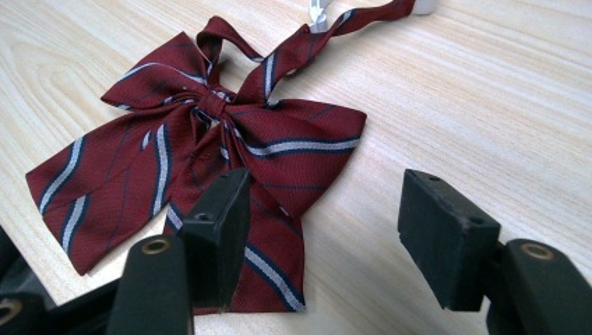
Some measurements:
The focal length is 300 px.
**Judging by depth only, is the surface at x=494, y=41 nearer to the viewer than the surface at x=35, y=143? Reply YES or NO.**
YES

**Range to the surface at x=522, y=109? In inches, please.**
~5.1 inches

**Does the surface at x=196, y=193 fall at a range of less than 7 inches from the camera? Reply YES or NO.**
YES

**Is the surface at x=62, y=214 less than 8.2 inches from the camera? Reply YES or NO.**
YES

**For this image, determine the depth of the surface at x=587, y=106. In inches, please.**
~5.0 inches

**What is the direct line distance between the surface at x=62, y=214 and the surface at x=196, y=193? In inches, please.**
~2.5 inches

